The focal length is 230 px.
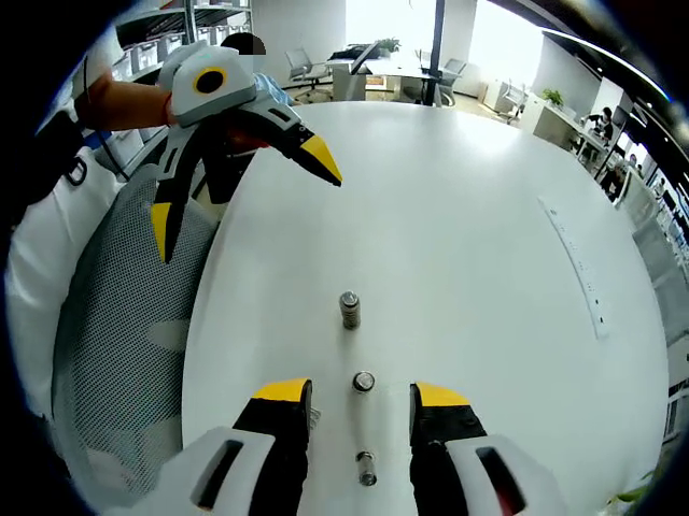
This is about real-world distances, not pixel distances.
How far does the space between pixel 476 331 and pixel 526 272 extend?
0.13 metres

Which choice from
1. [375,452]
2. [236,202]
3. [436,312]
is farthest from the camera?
[236,202]

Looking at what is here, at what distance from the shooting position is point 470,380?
187mm

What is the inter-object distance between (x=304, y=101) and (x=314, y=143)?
3370 millimetres

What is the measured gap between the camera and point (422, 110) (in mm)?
520

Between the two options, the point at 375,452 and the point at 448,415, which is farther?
the point at 375,452

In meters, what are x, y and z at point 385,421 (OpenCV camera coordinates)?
(0.028, 0.130, 0.171)

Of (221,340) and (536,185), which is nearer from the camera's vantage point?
(221,340)

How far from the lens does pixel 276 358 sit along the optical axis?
0.656 ft

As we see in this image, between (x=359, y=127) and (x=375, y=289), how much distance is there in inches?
15.64

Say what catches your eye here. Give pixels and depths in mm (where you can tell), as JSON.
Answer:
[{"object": "small bare pin", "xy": [366, 468], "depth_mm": 148}, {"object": "mesh chair", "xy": [130, 324]}]

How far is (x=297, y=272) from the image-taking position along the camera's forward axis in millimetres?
247

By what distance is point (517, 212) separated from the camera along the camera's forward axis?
306 mm

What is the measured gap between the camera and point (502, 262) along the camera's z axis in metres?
0.26

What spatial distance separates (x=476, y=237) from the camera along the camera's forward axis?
27.4 cm

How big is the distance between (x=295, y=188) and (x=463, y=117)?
1.922ft

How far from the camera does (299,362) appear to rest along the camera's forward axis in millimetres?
199

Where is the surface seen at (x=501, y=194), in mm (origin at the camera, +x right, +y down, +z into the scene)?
(262, -145, 327)
